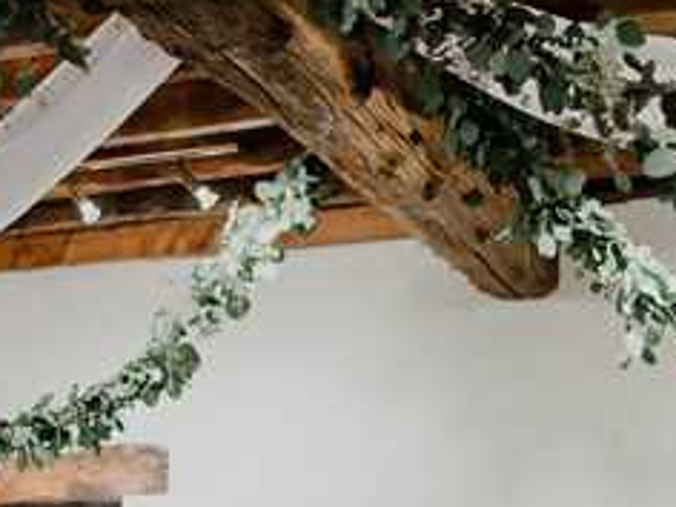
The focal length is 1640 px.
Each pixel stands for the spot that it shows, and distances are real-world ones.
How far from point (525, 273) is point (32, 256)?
6.29 feet

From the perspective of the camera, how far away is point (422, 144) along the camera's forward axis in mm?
3588

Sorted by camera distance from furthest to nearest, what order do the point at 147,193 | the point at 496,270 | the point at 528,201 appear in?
1. the point at 147,193
2. the point at 496,270
3. the point at 528,201

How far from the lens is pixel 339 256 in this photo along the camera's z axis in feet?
17.5

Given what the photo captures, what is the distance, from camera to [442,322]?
5142 millimetres

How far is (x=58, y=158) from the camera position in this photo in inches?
129

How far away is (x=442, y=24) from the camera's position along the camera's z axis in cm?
257

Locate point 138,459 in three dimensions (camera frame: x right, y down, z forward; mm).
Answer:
(-645, 670, 5341)

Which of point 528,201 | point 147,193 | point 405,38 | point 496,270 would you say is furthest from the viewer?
point 147,193

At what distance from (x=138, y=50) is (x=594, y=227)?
3.01ft

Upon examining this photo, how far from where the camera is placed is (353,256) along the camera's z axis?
533cm

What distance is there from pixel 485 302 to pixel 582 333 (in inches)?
13.1

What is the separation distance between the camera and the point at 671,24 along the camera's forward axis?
3.61 m

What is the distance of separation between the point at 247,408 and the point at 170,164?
2.74ft

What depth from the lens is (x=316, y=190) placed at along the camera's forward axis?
387 centimetres

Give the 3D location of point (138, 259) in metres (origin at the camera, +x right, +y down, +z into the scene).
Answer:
(-0.68, 0.02, 5.62)

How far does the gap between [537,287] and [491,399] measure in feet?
1.26

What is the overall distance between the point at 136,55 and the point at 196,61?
0.61ft

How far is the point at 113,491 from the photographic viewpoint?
5364 mm

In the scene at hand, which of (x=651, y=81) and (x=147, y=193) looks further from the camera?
(x=147, y=193)

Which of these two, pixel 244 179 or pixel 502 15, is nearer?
pixel 502 15

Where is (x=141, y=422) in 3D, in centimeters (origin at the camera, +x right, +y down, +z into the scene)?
(-64, 56, 541)

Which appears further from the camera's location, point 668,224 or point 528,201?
point 668,224
